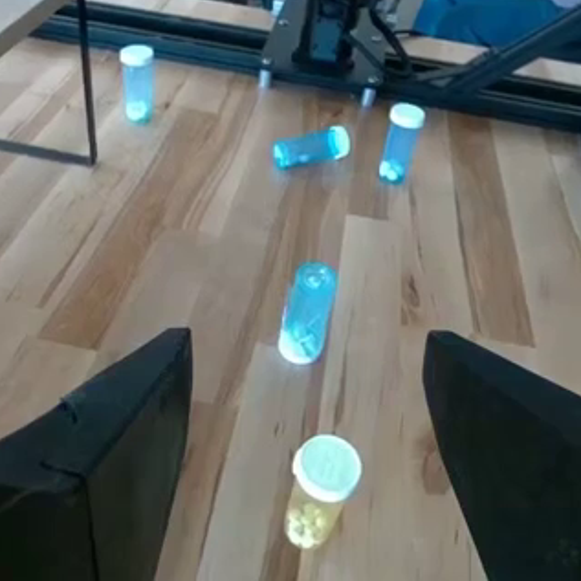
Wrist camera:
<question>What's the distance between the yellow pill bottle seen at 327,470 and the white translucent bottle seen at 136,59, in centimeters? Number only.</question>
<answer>38</answer>
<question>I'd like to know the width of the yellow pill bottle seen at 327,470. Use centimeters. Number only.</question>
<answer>2</answer>
